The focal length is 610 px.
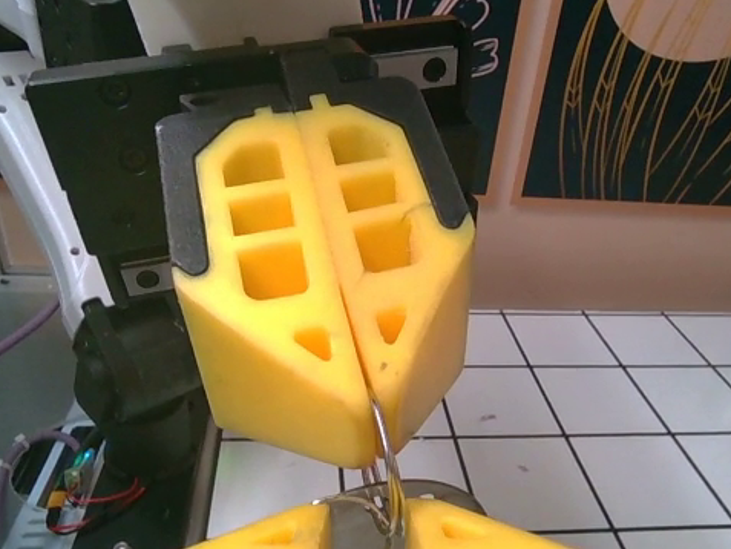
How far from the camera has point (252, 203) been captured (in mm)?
104

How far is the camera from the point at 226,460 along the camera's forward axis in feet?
1.550

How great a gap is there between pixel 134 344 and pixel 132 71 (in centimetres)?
28.0

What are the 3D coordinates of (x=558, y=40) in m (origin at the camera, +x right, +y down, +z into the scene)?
(0.201, -0.243, 0.647)

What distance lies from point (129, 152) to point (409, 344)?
81mm

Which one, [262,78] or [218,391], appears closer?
[218,391]

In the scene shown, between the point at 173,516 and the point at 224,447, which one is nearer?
the point at 173,516

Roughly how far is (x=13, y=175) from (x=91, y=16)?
22.3 cm

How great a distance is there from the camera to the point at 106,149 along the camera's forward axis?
0.131 m

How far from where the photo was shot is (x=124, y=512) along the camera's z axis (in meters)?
0.411

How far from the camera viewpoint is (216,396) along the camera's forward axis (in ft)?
0.337

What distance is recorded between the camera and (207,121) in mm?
116

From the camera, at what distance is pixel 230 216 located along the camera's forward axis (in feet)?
0.332

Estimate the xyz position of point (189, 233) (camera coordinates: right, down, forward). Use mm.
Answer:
(-29, -7, 99)

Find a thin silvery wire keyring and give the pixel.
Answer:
[386, 442]

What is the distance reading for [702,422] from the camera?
0.555m

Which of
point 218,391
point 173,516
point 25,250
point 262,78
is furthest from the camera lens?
point 25,250

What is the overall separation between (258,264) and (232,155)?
0.078 ft
